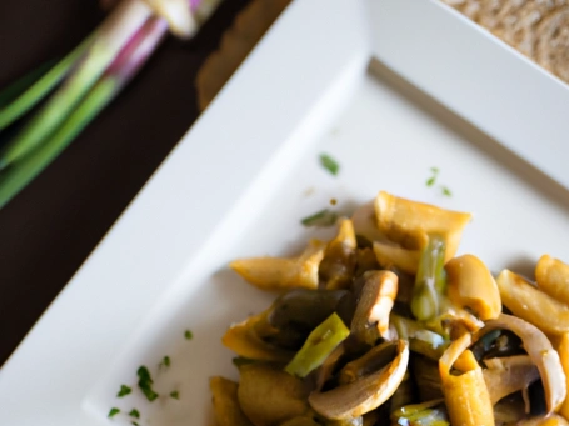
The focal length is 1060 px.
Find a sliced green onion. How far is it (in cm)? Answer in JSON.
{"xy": [429, 280], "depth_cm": 38.6}
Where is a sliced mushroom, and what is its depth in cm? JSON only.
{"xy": [363, 390], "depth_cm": 36.6}
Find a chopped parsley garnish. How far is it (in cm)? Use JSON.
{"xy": [320, 219], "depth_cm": 41.0}
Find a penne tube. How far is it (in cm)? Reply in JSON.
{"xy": [468, 401], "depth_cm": 37.1}
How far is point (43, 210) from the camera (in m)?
0.43
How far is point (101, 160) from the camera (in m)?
0.44
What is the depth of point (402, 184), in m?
0.41
